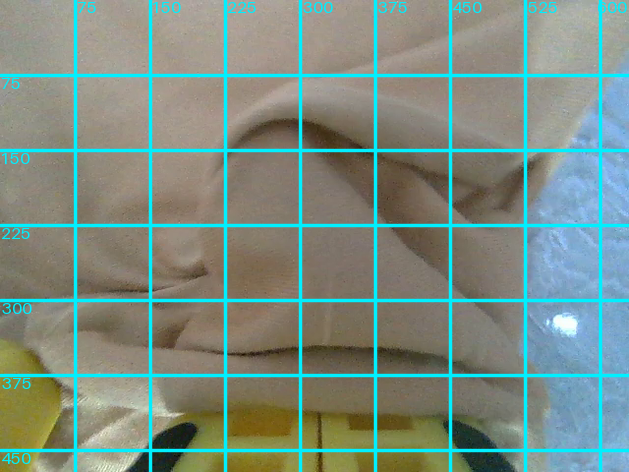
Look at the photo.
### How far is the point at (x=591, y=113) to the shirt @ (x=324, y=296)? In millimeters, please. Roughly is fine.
64 millimeters

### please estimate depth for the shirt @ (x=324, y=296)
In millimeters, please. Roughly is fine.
71 millimeters

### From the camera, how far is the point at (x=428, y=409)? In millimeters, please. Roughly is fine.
66 millimeters

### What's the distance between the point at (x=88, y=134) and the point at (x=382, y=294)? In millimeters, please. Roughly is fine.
81 millimeters

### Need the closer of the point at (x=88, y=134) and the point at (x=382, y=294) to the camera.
the point at (x=382, y=294)

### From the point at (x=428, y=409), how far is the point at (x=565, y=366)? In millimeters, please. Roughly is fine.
41 millimeters

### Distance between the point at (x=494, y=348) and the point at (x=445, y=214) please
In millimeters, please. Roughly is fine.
27 millimeters

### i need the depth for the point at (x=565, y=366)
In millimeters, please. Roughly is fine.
85 millimeters

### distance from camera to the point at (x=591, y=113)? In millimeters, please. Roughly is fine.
75 millimeters

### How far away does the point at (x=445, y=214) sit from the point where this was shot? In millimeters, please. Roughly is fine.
77 millimeters

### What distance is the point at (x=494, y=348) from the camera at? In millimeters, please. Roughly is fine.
72 millimeters

